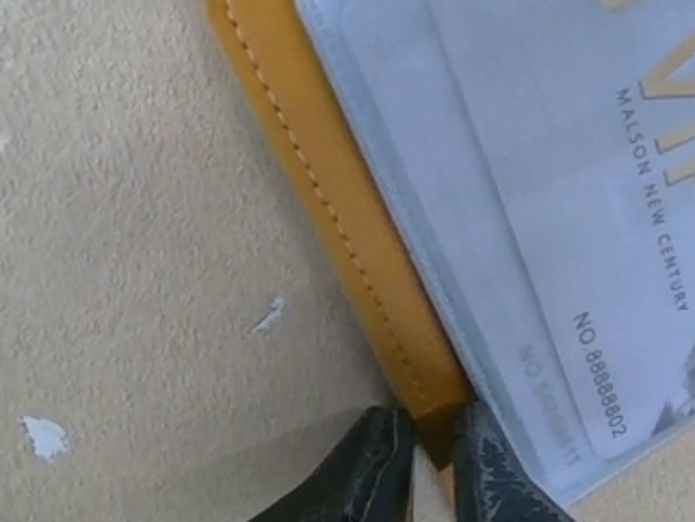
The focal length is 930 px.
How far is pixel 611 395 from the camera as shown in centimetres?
14.5

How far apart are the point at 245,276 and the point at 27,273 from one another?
0.029 meters

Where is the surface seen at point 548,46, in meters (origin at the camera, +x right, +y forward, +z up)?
(0.028, 0.125, 0.029)

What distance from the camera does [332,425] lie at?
0.492ft

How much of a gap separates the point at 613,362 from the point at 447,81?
2.06 inches

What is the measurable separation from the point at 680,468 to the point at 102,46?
12.2 cm

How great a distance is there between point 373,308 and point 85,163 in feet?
0.146

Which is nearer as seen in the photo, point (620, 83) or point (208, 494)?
point (620, 83)

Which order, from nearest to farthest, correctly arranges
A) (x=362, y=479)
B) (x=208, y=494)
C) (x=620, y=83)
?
(x=362, y=479), (x=620, y=83), (x=208, y=494)

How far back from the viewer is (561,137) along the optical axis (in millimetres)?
129

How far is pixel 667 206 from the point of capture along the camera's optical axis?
13.5cm

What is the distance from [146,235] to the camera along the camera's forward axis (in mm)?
135

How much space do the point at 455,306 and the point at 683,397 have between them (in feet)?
0.144

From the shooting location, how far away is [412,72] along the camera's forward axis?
0.124 m

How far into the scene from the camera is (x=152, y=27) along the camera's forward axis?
0.126 m

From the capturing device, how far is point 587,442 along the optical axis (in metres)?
0.147

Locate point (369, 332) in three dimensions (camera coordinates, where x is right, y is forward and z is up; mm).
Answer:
(4, 140, -11)

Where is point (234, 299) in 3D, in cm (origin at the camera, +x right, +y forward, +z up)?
(-1.6, 14.0, -0.6)

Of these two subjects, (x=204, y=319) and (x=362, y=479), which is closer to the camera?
(x=362, y=479)

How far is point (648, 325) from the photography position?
0.142 metres

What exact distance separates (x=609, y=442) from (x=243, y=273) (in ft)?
0.212

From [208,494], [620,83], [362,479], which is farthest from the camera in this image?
[208,494]
